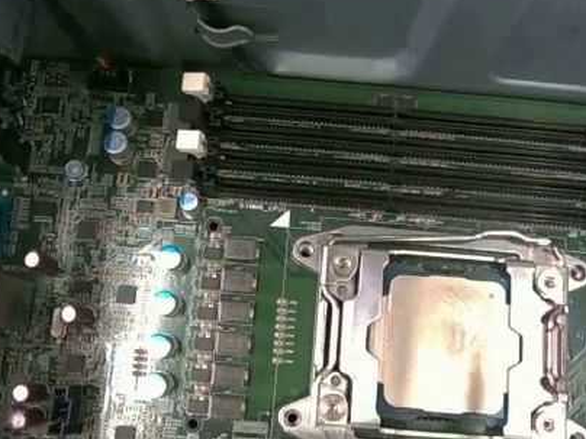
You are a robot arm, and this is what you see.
depth reading for point [113, 99] - 20.8 cm.
the silver cpu cover at [348, 329] → point [302, 116] length - 7.5 cm.
distance from camera to the silver cpu cover at [348, 329] - 18.5 cm.
point [83, 419] distance from point [517, 394] - 14.0 cm.
point [302, 116] distance from viewpoint - 20.4 cm.
camera range to point [83, 419] - 18.2 cm.
